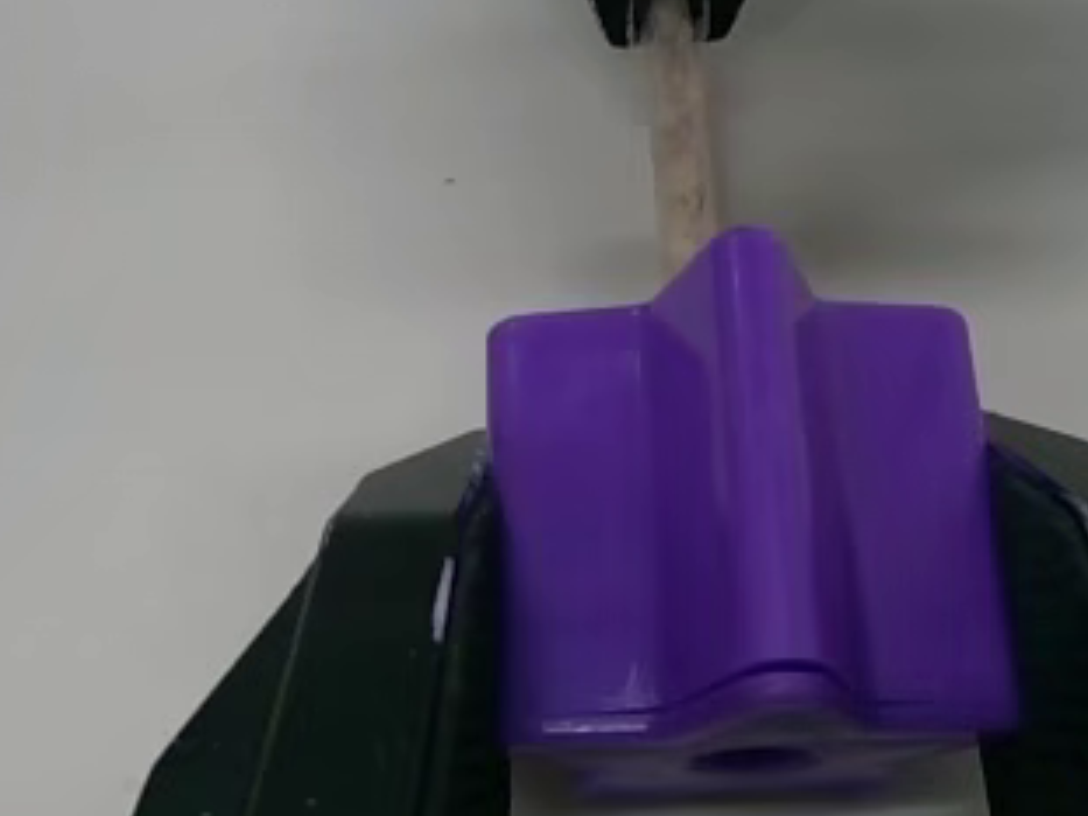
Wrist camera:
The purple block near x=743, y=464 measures 2.9 centimetres across.
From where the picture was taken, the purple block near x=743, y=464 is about 7.3 centimetres away.
